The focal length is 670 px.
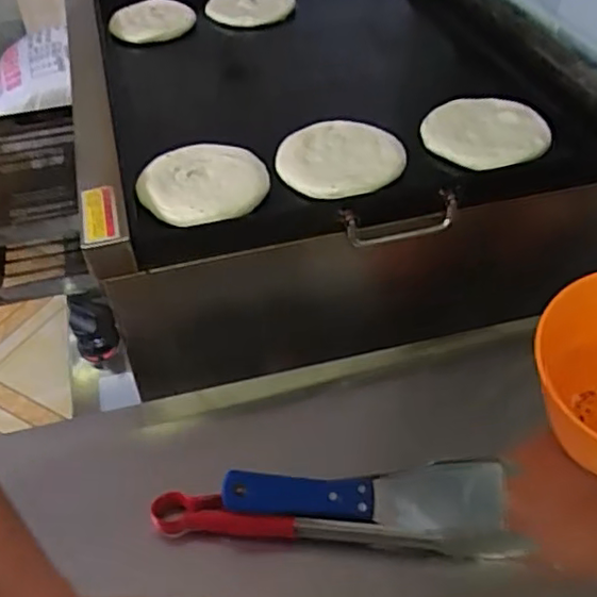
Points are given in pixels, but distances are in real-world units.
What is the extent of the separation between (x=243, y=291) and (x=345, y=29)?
1.734 ft

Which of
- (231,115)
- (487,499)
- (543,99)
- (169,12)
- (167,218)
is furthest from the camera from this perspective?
(169,12)

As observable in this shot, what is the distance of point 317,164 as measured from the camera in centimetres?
70.3

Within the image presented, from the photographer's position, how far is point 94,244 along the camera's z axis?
573 millimetres

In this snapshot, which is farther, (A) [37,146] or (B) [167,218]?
(A) [37,146]

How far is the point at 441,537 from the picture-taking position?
1.678 feet

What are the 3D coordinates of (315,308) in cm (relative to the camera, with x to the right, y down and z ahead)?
(1.6, 1.0, 67.8)

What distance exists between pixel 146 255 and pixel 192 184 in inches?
4.44

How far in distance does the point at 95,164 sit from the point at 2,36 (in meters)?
1.42

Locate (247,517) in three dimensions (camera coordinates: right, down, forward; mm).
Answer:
(-41, 174, 517)

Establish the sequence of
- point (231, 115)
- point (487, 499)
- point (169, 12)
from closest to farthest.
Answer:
point (487, 499) → point (231, 115) → point (169, 12)

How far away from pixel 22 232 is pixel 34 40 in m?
1.34

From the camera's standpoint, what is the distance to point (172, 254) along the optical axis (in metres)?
0.60

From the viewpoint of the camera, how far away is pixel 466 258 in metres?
0.70

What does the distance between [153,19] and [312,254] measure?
21.33 inches

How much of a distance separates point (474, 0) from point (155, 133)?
0.45 meters

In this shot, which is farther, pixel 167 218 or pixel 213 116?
pixel 213 116

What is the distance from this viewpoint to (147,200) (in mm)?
647

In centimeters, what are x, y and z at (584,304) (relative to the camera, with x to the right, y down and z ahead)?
(24.1, 0.7, 58.8)

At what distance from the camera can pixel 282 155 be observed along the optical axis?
0.72m

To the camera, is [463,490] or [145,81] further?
[145,81]

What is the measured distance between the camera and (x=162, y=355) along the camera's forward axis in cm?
65.5

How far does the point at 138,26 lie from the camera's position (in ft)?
3.19
